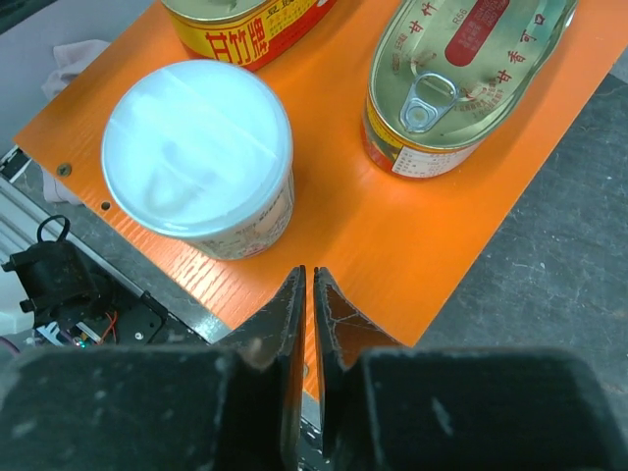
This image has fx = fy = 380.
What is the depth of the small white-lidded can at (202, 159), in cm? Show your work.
Physical size: about 6.6 cm
Edge pixels: (170, 236), (242, 69)
Size in the image = sqrt((242 - 170)^2 + (236 - 69)^2) = 182 px
Distance from the camera = focal length * physical size / size in the image = 380 * 6.6 / 182 = 13.8 cm
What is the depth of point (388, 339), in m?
0.08
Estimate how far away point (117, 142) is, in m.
0.13
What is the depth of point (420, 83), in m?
0.17
